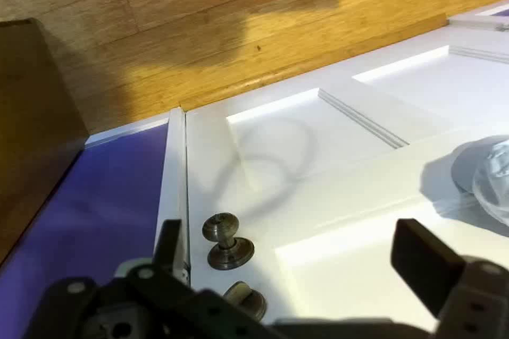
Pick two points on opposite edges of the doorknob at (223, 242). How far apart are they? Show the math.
Actual span ≈ 7.8 cm
Endpoints: (209, 218), (238, 266)
Span in the image = √((238 − 209)² + (266 − 218)²) = 56 px
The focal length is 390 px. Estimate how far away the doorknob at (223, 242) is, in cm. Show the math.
Distance from the camera = focal length × actual span ÷ span in the image = 390 × 7.8 ÷ 56 = 54.3 cm
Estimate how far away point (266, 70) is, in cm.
134.6
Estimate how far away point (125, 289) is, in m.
0.111
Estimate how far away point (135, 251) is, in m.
0.645
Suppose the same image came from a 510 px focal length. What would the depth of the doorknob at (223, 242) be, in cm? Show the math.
Distance from the camera = focal length × actual span ÷ span in the image = 510 × 7.8 ÷ 56 = 71.0 cm
